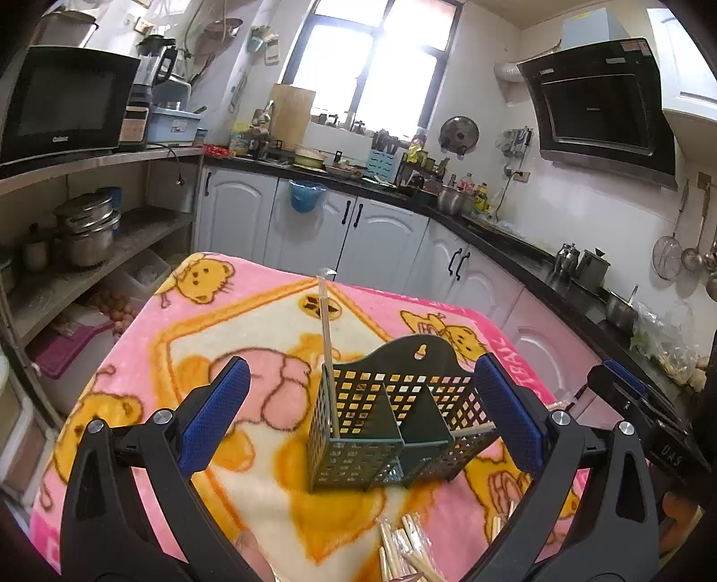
Which is closest to the camera between the spot at (410, 299) and the pink blanket seen at (223, 323)?
Checking the spot at (410, 299) against the pink blanket seen at (223, 323), the one with less depth is the pink blanket seen at (223, 323).
camera to the dark green perforated caddy seen at (395, 421) distance pls
In camera coordinates, the dark green perforated caddy seen at (395, 421) has a depth of 21 centimetres.
Which one is more distant from the lens: the spot at (369, 299) or the spot at (273, 198)?
Between the spot at (369, 299) and the spot at (273, 198), the greater distance from the camera belongs to the spot at (273, 198).
How far away does the spot at (415, 421) sit from the point where this was shot?
The camera's distance to the spot at (415, 421) comes out to 26 centimetres.
Is the spot at (418, 477) nearer to the point the photo was taken from than the spot at (439, 183)?
Yes.
